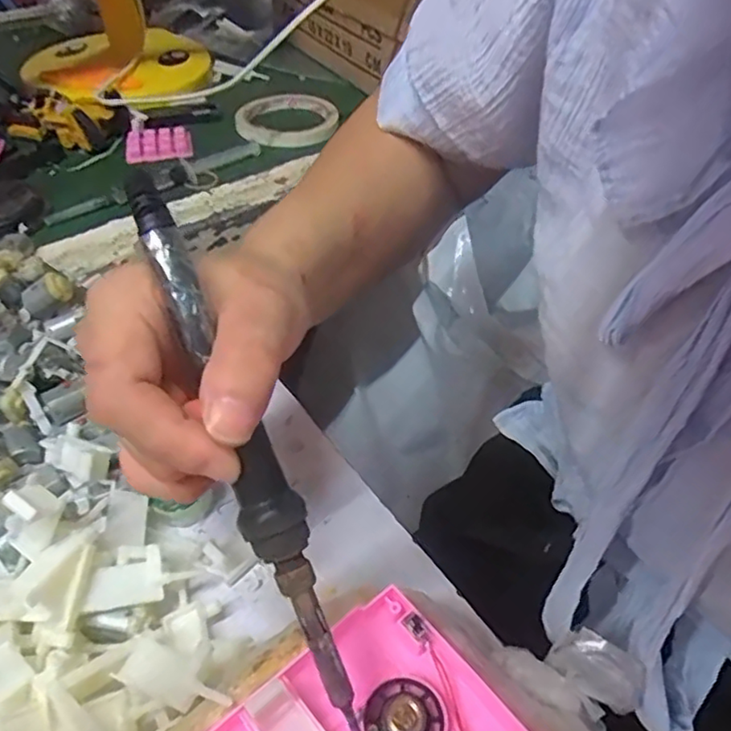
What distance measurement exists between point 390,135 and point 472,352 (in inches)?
15.53

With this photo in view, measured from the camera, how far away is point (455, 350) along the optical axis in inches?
29.82

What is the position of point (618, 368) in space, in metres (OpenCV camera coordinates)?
(0.102, 0.002, 0.250)

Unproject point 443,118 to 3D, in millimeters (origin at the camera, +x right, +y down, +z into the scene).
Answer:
(40, -126, 325)

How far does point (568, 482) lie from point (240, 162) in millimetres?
406

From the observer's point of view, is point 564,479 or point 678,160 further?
point 564,479

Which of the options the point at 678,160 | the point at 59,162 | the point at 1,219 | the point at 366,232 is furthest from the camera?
the point at 59,162

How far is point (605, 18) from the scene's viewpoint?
23.7cm

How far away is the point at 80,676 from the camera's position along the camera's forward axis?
23.2 cm

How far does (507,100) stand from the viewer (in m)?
0.291

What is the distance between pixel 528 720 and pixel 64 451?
0.255 m

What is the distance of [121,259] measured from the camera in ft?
1.494

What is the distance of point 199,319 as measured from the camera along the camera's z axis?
19.9 centimetres

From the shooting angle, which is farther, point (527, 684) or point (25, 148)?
point (25, 148)

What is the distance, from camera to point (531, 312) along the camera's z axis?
0.961m

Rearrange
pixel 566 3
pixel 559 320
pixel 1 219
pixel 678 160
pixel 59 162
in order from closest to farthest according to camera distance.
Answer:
pixel 678 160 → pixel 566 3 → pixel 559 320 → pixel 1 219 → pixel 59 162

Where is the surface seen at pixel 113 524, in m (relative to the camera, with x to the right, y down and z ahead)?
(-0.119, 0.075, 0.288)

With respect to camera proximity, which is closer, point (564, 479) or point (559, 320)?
point (559, 320)

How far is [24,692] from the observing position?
8.92 inches

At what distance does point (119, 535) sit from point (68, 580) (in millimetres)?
35

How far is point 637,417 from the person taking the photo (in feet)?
0.791

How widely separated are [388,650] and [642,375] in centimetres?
14.6

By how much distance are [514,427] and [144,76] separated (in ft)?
1.702
